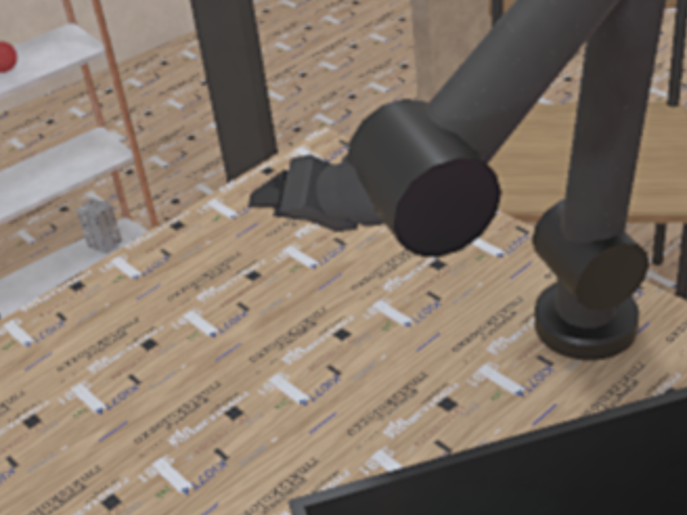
The spot at (505, 417) lies at roughly 1.28 m from the camera.
The spot at (1, 210) lies at roughly 2.61 m from the camera.
The spot at (401, 271) lies at roughly 1.51 m from the camera.
The spot at (583, 405) lies at roughly 1.29 m from the camera.
The spot at (641, 256) lies at roughly 1.26 m from the camera.
The spot at (562, 216) lies at roughly 1.28 m from the camera.
The distance between the camera and the spot at (254, 254) comes out to 1.57 m.
As the crow flies, the spot at (583, 405) to the spot at (505, 417) is 0.09 m.
